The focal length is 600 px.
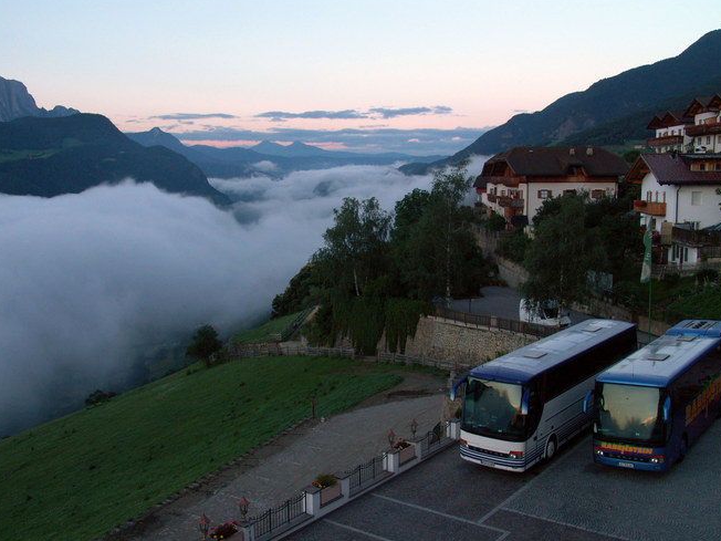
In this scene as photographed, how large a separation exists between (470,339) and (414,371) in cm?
449

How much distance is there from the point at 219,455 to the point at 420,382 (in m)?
13.0

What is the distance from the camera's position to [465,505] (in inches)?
637

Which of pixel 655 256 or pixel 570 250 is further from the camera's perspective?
pixel 655 256

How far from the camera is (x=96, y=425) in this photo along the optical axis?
51293 millimetres

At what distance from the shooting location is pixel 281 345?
57152 mm

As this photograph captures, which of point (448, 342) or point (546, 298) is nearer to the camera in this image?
point (546, 298)

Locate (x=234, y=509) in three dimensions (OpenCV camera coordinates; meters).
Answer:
(-4.93, 9.38, 23.66)

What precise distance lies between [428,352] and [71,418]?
38.9 metres

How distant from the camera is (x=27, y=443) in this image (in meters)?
52.8

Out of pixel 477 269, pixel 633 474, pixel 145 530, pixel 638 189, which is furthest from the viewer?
pixel 638 189

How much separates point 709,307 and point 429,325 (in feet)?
57.8

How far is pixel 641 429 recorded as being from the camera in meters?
16.6

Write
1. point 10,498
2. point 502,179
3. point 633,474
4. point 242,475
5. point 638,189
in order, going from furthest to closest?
1. point 502,179
2. point 638,189
3. point 10,498
4. point 242,475
5. point 633,474

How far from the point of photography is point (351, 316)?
161 feet

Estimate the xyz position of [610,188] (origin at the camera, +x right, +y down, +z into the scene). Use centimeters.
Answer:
(2885, -942, 6929)

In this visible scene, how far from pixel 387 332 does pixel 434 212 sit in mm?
9761

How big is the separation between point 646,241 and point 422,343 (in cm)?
1840

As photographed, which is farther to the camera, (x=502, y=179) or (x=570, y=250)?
(x=502, y=179)

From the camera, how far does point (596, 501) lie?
52.0 ft

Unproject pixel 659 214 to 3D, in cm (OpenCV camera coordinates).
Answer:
(2282, -430, 4587)

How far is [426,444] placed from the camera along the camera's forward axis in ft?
68.5

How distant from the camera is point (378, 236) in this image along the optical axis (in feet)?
170
